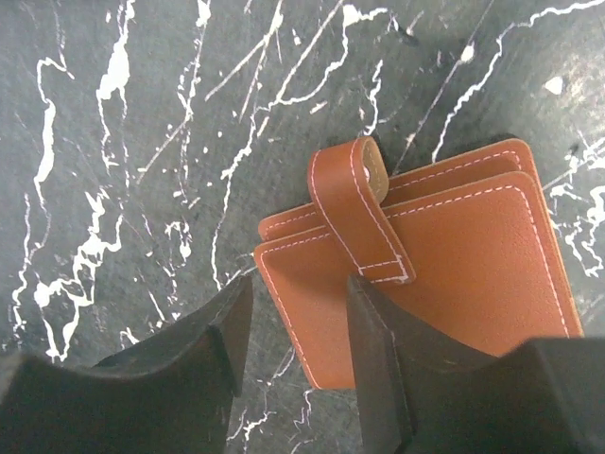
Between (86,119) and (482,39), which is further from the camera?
(86,119)

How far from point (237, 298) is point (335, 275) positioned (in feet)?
0.141

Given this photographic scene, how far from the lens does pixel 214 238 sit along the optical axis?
0.190m

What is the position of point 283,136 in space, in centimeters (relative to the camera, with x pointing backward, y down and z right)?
(-15.9, -3.5, -0.7)

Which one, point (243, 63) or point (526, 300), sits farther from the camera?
point (243, 63)

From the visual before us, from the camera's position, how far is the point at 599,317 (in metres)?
0.136

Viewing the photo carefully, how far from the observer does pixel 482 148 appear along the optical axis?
4.90 inches

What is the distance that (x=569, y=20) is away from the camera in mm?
113

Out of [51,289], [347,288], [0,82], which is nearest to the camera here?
[347,288]

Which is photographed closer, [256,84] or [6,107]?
[256,84]

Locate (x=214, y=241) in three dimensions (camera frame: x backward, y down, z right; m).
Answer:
(-0.190, 0.007, -0.041)

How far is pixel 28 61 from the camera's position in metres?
0.196

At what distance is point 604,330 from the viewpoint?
137mm

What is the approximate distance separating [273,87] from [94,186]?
115 millimetres

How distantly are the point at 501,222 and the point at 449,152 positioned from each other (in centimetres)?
3.1

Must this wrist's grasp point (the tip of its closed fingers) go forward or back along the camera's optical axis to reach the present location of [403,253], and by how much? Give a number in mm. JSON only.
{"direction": "back", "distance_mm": 19}

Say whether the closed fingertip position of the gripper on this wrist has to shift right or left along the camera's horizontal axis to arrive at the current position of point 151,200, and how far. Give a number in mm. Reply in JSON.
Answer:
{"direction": "left", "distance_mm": 65}

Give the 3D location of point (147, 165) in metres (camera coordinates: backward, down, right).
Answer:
(-0.190, -0.028, -0.072)

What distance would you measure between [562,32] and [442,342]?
0.316ft

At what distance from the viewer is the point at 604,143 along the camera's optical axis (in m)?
0.120

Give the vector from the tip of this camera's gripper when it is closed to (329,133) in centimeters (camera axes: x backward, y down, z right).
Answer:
(-0.2, -5.3, 1.7)

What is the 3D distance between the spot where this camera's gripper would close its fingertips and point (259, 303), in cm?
4.8

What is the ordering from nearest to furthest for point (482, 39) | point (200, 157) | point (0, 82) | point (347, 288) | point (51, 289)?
1. point (482, 39)
2. point (347, 288)
3. point (200, 157)
4. point (0, 82)
5. point (51, 289)

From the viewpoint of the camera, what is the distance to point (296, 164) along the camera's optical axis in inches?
6.32

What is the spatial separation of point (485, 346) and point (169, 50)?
0.531ft

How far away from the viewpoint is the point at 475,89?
128 millimetres

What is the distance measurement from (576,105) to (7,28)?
241mm
